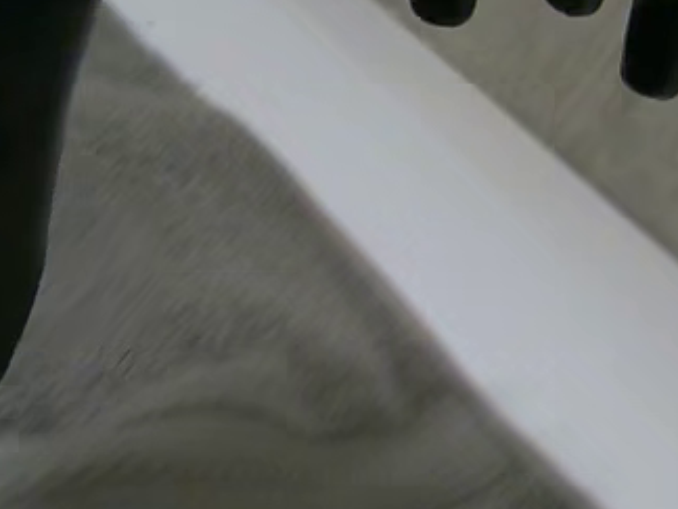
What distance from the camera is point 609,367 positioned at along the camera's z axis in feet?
1.539

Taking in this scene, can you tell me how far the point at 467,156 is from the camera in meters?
0.619

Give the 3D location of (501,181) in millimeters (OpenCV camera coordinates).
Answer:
(121, -54, 610)

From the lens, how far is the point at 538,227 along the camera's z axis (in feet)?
1.892

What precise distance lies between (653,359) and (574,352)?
0.229 feet

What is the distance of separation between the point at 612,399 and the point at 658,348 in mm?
87

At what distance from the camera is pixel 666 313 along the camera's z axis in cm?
55.7

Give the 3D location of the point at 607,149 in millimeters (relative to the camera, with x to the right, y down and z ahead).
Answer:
(223, -87, 674)

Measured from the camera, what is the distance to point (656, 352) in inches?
19.95

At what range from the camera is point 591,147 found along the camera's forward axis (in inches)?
26.92

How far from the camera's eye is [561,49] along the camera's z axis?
697mm

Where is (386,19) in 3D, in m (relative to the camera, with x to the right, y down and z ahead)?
(0.045, -0.217, 0.783)

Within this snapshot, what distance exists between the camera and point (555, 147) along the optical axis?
703 millimetres

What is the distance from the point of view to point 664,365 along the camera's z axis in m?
0.496

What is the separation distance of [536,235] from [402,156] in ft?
0.352
